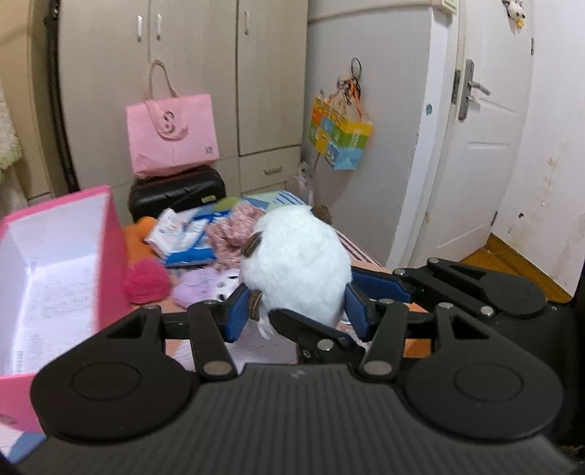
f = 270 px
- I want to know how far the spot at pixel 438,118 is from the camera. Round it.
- 77 cm
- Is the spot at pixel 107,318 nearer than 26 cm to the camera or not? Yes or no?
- yes
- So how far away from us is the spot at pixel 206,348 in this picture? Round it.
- 7 cm
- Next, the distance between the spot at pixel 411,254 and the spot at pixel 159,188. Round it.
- 103 cm
